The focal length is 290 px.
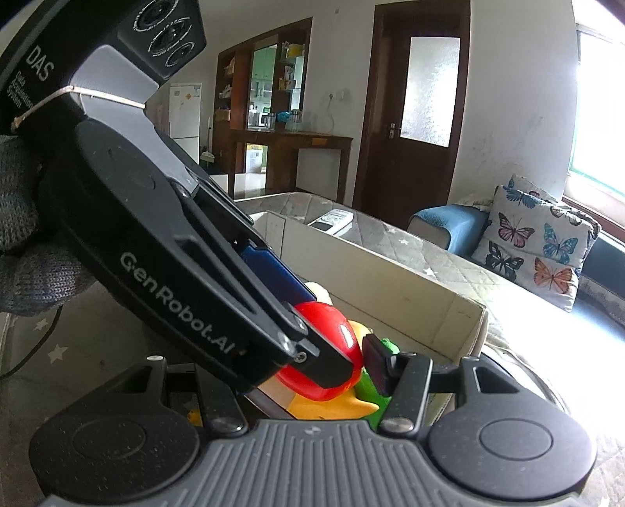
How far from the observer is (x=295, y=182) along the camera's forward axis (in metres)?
2.978

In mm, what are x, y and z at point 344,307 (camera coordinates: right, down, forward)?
(35, 39, 318)

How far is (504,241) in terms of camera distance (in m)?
1.242

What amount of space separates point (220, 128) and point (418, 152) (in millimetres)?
2888

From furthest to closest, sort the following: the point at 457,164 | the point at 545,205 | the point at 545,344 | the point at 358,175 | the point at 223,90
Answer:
1. the point at 223,90
2. the point at 358,175
3. the point at 457,164
4. the point at 545,205
5. the point at 545,344

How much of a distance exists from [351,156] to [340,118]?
0.379 m

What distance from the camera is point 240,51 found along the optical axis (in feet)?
10.210

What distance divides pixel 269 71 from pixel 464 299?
3989 millimetres

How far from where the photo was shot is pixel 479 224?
51.70 inches

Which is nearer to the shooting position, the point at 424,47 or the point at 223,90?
the point at 424,47

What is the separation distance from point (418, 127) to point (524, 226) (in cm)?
136.5

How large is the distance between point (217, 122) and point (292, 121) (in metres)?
1.734

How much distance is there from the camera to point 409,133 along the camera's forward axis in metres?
2.185

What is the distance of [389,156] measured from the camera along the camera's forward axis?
7.585 feet

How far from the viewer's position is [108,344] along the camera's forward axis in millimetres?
226

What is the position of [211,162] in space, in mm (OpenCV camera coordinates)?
(-1462, -1556, 3788)

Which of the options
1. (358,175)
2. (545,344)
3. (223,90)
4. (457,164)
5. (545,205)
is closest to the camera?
(545,344)

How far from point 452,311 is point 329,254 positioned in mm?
145

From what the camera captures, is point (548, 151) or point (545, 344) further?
point (548, 151)

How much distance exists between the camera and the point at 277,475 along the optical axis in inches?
1.65

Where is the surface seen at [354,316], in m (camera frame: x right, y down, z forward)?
(0.044, 0.048, 0.308)

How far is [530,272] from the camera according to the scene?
1.121m
